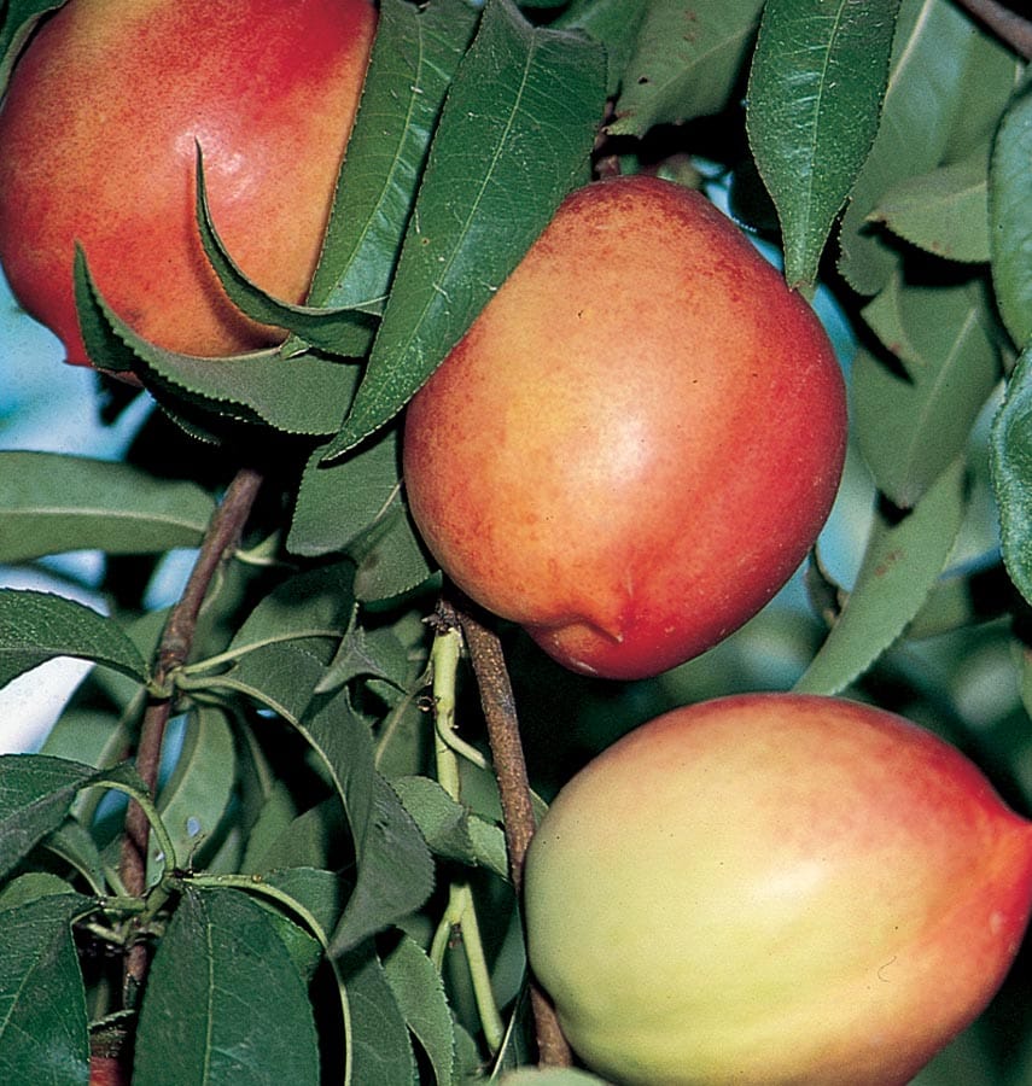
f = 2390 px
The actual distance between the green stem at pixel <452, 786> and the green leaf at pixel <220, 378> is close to 8 cm.
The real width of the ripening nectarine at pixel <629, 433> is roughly 6 cm.
